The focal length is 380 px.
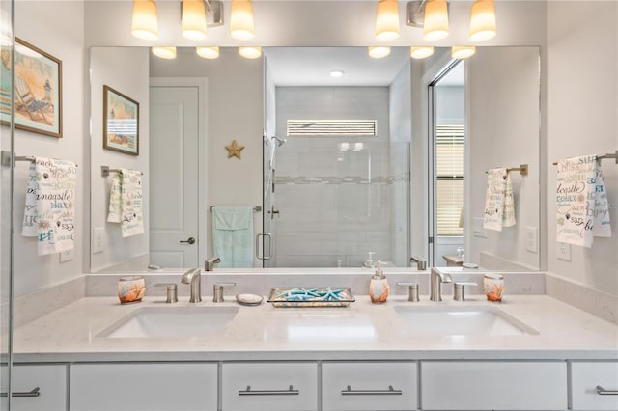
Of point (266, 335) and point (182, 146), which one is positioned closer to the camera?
point (266, 335)

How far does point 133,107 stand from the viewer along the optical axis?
179 cm

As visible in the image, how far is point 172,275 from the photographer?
177 centimetres

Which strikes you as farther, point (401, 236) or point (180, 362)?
point (401, 236)

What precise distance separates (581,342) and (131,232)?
1.81 meters

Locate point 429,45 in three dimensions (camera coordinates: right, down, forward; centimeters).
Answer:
(58, -77, 182)

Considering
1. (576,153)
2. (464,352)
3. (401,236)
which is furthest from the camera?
(401,236)

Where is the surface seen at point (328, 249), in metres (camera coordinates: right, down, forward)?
(0.10, 0.21, 1.85)

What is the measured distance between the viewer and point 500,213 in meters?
1.80

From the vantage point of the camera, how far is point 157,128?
1.79 metres

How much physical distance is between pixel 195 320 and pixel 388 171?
1132 millimetres

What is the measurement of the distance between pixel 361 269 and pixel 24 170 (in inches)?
56.0

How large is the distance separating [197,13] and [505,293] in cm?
190

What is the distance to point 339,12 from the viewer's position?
180 cm

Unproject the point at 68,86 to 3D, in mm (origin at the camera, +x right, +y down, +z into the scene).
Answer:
(-1047, -518, 1646)

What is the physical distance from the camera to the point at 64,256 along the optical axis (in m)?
1.61

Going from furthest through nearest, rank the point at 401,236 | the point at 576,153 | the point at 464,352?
the point at 401,236, the point at 576,153, the point at 464,352

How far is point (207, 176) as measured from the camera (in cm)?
182

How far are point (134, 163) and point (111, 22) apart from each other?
0.67 m

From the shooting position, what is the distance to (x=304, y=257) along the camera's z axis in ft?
6.06

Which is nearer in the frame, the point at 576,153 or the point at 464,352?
the point at 464,352

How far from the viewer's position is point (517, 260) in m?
1.81

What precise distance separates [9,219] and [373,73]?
61.4 inches
